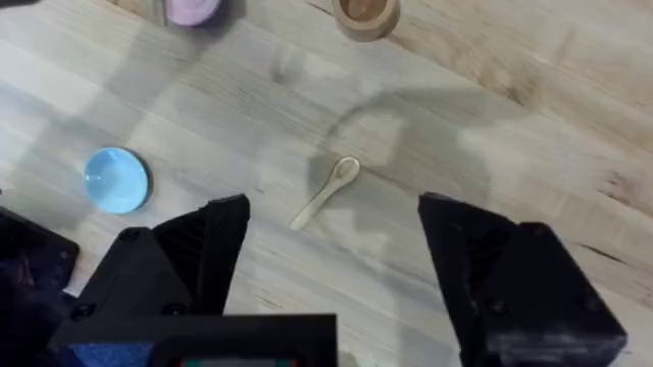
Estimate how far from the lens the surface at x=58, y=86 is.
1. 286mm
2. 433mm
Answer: 2
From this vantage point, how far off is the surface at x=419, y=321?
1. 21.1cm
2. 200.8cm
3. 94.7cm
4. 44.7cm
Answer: 4
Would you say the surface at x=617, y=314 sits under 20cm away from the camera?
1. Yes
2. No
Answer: 2
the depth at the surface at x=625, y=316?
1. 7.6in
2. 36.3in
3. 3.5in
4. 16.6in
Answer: 4
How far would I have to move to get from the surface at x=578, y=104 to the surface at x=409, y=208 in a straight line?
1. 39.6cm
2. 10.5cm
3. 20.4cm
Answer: 3
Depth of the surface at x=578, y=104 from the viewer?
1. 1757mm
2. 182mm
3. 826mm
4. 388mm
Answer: 4
